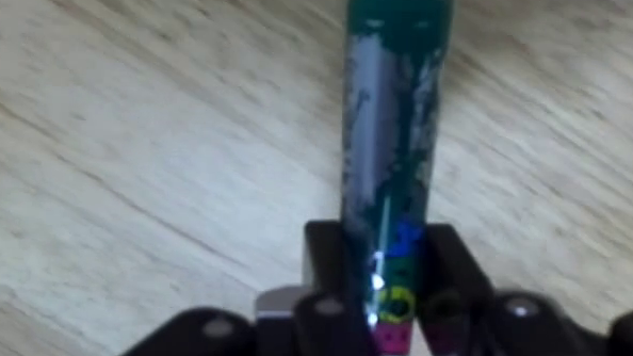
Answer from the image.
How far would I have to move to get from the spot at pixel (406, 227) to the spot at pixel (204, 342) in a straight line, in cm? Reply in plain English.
Just about 5.6 centimetres.

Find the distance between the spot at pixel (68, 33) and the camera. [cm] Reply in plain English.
Close to 20.5 centimetres.

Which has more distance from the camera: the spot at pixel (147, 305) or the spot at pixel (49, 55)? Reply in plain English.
The spot at pixel (147, 305) is the more distant one.

